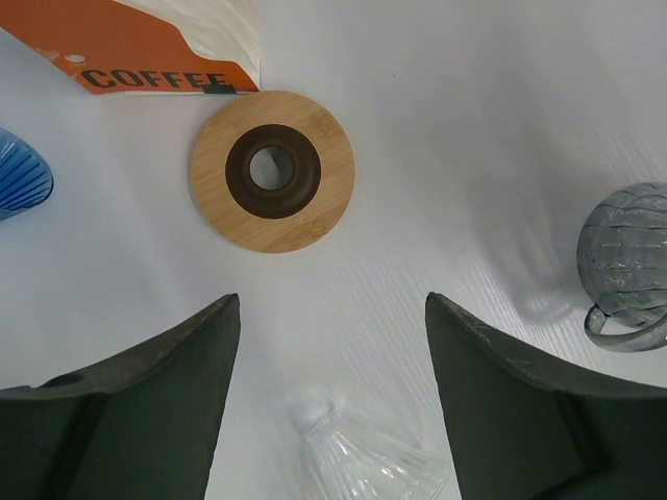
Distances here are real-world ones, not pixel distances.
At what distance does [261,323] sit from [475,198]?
18.8 cm

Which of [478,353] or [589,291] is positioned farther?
[589,291]

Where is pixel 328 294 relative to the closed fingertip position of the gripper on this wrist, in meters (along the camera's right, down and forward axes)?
(-0.004, 0.013, 0.156)

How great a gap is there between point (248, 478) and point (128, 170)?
24.7 cm

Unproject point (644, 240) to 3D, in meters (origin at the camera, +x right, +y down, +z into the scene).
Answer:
(0.189, -0.008, 0.247)

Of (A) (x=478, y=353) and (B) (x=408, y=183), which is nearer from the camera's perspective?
(A) (x=478, y=353)

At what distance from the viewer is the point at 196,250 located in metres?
0.303

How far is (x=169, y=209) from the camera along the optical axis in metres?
0.302

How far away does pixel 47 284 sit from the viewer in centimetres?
29.9

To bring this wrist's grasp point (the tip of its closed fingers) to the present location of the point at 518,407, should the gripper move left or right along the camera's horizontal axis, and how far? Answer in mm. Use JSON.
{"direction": "right", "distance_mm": 36}

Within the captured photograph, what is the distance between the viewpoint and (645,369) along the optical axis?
1.031 ft

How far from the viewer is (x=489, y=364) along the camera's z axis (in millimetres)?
90

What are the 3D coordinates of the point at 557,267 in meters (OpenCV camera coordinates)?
(0.169, 0.011, 0.312)

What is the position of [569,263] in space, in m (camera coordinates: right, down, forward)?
(0.179, 0.007, 0.312)

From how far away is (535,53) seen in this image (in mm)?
312

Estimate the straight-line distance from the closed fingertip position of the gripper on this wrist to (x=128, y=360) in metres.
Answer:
0.076

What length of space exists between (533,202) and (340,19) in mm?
203

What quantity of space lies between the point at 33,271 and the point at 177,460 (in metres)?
0.282

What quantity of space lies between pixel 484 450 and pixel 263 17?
0.322 meters

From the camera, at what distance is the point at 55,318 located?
299 millimetres

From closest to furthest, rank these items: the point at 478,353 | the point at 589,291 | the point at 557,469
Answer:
the point at 557,469 → the point at 478,353 → the point at 589,291

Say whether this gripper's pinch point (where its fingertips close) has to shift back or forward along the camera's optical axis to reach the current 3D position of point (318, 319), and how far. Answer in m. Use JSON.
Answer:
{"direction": "forward", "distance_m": 0.156}

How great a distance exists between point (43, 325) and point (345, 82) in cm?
28.9

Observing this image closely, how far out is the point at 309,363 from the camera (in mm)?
305

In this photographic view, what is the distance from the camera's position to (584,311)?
312 millimetres

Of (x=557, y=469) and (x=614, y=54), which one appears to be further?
(x=614, y=54)

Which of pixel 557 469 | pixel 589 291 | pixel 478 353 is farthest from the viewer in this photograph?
pixel 589 291
